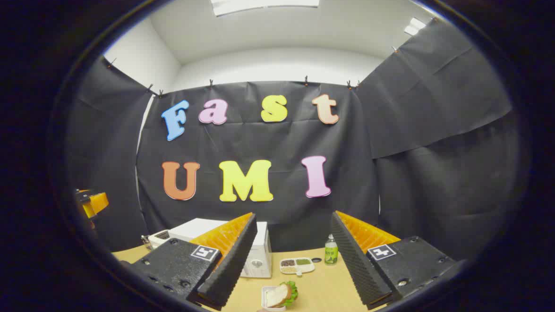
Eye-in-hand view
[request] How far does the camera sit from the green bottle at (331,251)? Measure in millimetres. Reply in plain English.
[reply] The image puts the green bottle at (331,251) at a depth of 525 millimetres.
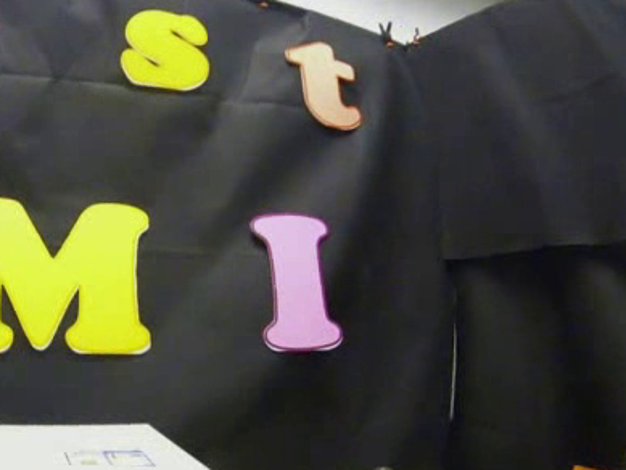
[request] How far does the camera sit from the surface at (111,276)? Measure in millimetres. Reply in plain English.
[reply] The image puts the surface at (111,276) at a depth of 805 millimetres.
